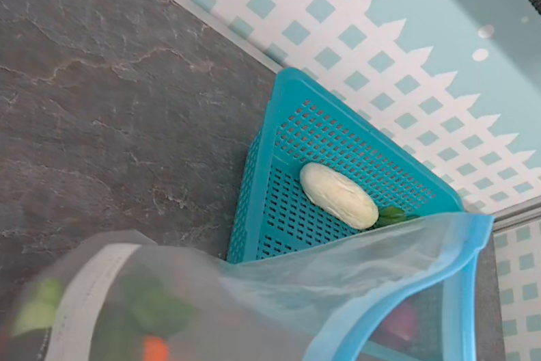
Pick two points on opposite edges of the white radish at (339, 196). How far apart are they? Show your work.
Physical size ≈ 12.4 cm
Endpoints: (300, 172), (377, 219)
Apparent size = √((377 − 300)² + (219 − 172)²) = 90 px
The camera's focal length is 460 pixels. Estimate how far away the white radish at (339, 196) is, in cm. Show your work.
Depth = focal length × physical size / apparent size = 460 × 12.4 / 90 = 63.4 cm
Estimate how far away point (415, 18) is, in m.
0.608
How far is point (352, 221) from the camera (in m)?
0.621
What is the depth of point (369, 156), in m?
0.601
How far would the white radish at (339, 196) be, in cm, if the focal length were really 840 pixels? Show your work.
Depth = focal length × physical size / apparent size = 840 × 12.4 / 90 = 115.7 cm
